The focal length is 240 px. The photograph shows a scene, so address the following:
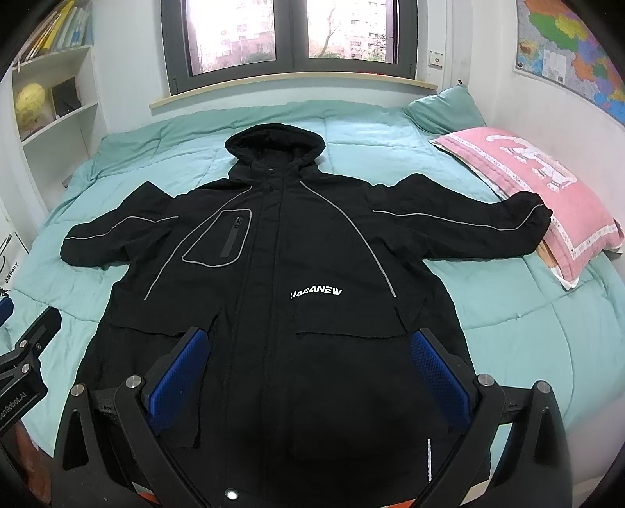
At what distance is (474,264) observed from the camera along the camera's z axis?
34.7cm

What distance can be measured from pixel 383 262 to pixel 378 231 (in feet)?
0.220

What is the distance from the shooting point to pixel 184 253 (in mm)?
370

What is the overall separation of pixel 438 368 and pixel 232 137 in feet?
2.274

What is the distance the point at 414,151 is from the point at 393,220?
43.8 cm

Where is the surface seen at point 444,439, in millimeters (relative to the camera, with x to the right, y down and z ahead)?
(134, 181, 162)

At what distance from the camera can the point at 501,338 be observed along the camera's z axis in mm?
251

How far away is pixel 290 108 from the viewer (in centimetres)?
83.2

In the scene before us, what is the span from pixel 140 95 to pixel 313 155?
0.947 metres

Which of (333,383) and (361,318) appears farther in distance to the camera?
(361,318)

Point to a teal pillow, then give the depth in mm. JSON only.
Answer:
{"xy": [445, 106], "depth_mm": 679}

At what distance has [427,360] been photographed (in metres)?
0.089

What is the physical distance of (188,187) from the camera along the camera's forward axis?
55.1cm

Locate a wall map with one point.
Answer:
(570,51)

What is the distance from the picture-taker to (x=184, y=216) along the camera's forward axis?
44.3 cm

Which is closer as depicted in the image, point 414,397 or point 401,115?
point 414,397

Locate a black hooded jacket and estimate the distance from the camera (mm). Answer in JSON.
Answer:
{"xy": [297, 250], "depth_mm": 367}

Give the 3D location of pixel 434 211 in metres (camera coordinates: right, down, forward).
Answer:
(0.238, -0.093, 0.413)

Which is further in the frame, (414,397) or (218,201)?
(218,201)

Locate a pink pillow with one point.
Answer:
(539, 184)

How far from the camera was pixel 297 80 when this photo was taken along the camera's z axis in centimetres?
79.2
